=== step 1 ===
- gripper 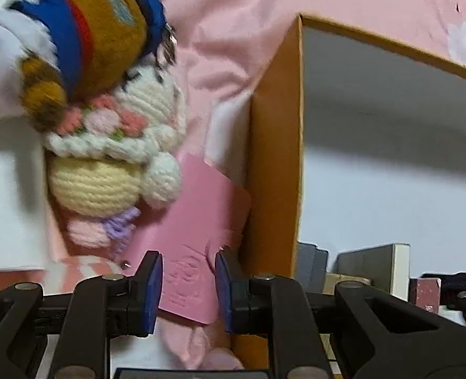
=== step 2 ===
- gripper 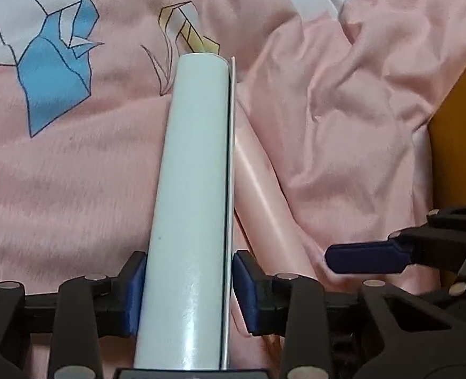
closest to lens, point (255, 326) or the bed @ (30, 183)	Point (255, 326).
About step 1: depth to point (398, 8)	371 millimetres.
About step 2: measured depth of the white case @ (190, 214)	130 millimetres.
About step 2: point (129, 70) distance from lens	189 millimetres.
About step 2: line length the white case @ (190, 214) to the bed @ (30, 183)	63 millimetres.
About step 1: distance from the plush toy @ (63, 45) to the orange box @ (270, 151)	149 millimetres.
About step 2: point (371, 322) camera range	81 millimetres.
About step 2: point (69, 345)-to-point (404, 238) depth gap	125 millimetres.
